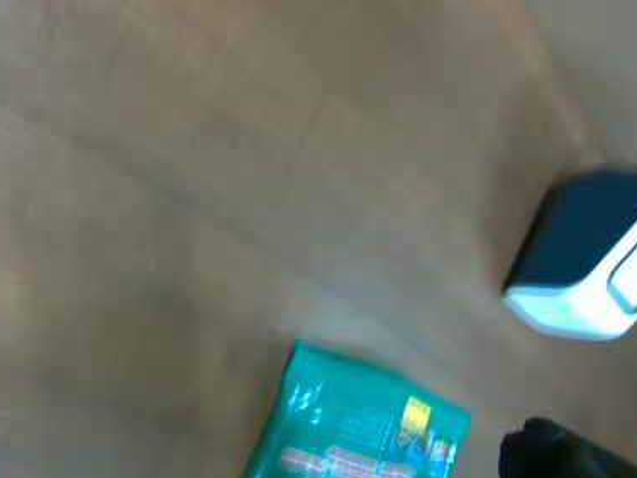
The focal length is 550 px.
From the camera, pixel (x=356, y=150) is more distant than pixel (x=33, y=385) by 10 centimeters.
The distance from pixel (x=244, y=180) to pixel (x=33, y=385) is 13 centimeters.
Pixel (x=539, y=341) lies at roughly 47 centimeters from the camera.
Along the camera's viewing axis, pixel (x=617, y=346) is 58 centimeters out.
